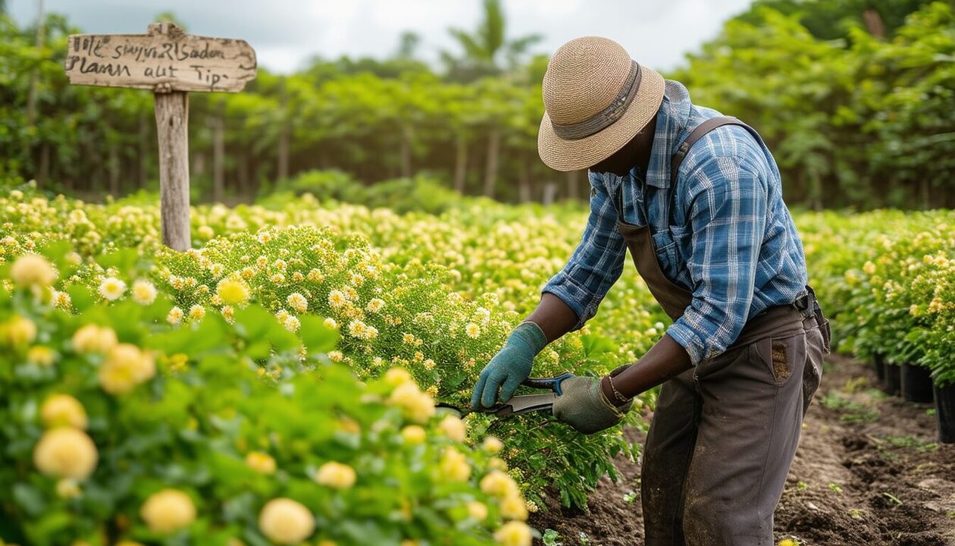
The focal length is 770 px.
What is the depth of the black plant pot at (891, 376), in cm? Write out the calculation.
Edges: (892, 363), (891, 395)
True size ~ 22.2 cm
Apparent size = sqrt((892 - 891)**2 + (395 - 363)**2) = 32 px
Distance = focal length * true size / apparent size = 770 * 22.2 / 32 = 534.2 cm
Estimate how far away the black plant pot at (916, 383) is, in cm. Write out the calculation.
Edges: (916, 364), (916, 403)
True size ~ 24.5 cm
Apparent size = 403 - 364 = 39 px
Distance = focal length * true size / apparent size = 770 * 24.5 / 39 = 483.7 cm
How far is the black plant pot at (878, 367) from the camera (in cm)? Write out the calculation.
Edges: (878, 354), (881, 381)
True size ~ 20.7 cm
Apparent size = sqrt((881 - 878)**2 + (381 - 354)**2) = 27 px
Distance = focal length * true size / apparent size = 770 * 20.7 / 27 = 590.3 cm
